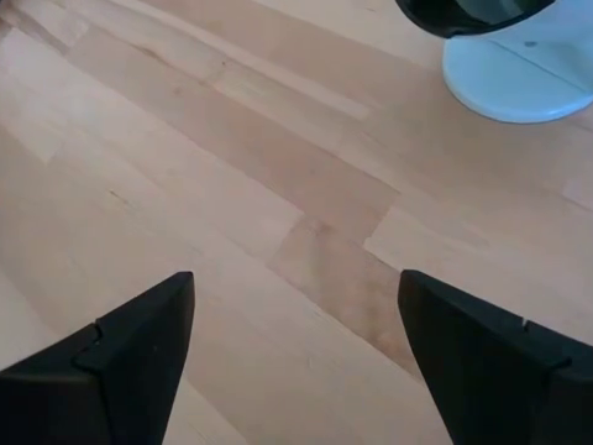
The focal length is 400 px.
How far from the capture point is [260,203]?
0.971 feet

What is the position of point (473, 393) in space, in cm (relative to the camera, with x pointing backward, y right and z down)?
(-7.8, 3.3, 3.2)

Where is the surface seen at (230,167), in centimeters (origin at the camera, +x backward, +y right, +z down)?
(-31.1, -5.2, -4.3)

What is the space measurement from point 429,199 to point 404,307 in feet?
0.583

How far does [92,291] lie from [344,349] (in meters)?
0.196

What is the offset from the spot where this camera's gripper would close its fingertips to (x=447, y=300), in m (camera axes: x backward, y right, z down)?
(0.023, 0.030, -0.002)

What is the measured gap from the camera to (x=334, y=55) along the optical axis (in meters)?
0.325

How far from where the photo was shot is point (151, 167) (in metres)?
0.327

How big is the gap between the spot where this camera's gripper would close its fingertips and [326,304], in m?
0.157

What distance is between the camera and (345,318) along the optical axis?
25.7 centimetres

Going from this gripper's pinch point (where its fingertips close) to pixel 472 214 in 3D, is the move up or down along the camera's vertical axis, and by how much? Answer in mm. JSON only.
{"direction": "up", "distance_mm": 23}

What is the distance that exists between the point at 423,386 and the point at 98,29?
438 mm

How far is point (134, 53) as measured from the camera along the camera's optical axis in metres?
0.376

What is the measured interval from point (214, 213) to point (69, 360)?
0.247 metres

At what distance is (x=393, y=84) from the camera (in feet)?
1.001

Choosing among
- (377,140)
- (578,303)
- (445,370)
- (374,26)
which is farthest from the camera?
(374,26)

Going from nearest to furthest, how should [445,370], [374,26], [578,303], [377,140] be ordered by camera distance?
[445,370] < [578,303] < [377,140] < [374,26]

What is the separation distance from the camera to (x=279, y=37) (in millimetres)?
343

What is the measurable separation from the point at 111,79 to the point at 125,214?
0.146m

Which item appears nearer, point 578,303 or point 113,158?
point 578,303

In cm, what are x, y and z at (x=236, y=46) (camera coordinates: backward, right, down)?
(-35.0, -5.3, -15.6)

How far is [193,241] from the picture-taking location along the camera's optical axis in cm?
29.7

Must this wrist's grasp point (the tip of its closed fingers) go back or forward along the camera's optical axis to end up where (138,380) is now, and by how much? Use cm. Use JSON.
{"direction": "back", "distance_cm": 4.1}

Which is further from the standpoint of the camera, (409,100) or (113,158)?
(113,158)

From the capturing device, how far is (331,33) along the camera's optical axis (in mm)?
333

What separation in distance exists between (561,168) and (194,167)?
0.253m
